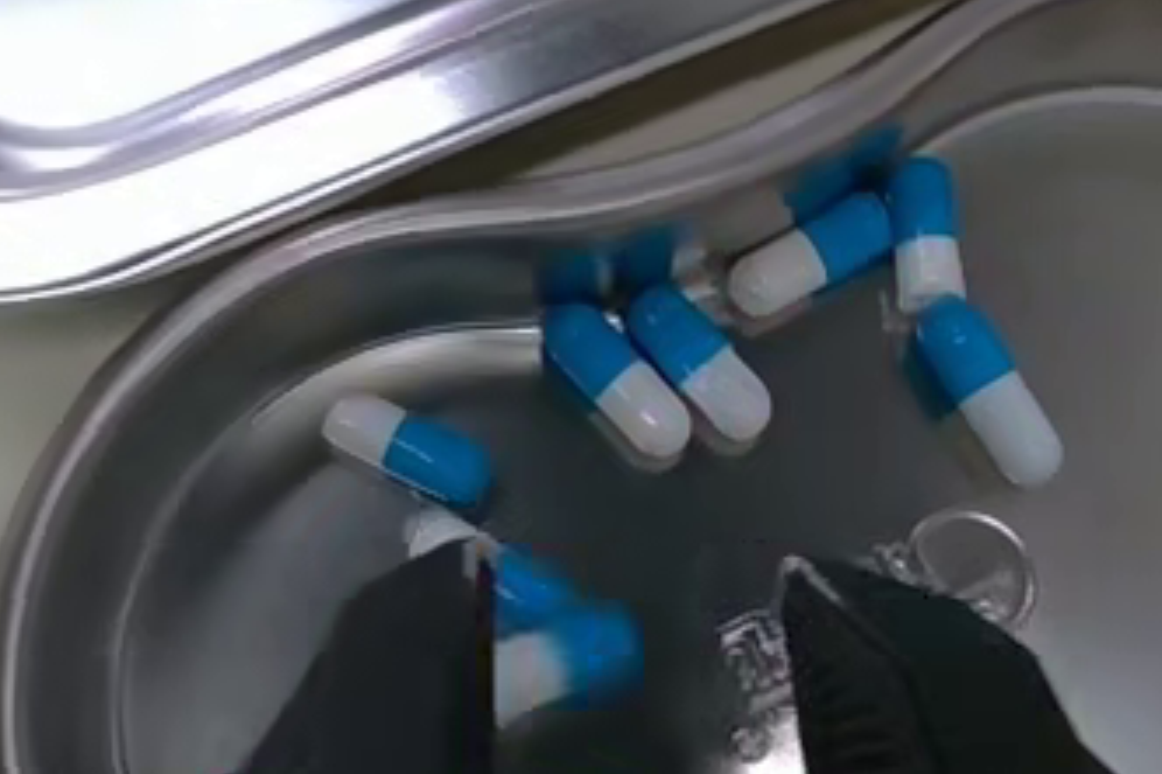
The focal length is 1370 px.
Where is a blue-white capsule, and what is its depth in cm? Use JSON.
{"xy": [435, 460], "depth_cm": 14.8}
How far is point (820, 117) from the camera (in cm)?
13.9
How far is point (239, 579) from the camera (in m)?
0.149
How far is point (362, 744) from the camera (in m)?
0.071
